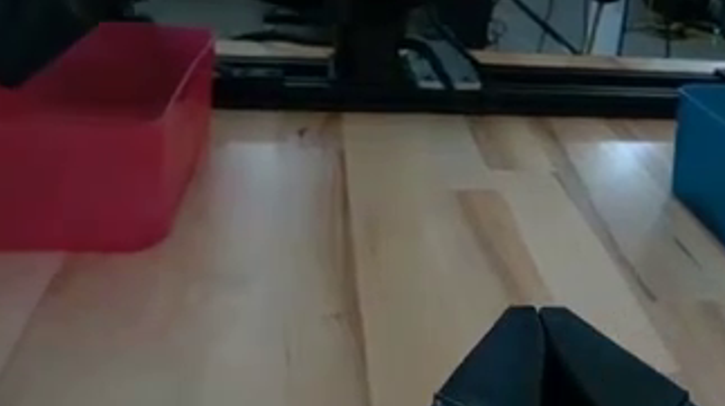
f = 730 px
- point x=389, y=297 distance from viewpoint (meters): 0.344
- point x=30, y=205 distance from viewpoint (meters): 0.354
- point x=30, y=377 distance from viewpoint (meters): 0.294
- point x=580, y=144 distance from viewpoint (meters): 0.522
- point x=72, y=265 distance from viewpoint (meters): 0.364
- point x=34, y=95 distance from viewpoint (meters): 0.498
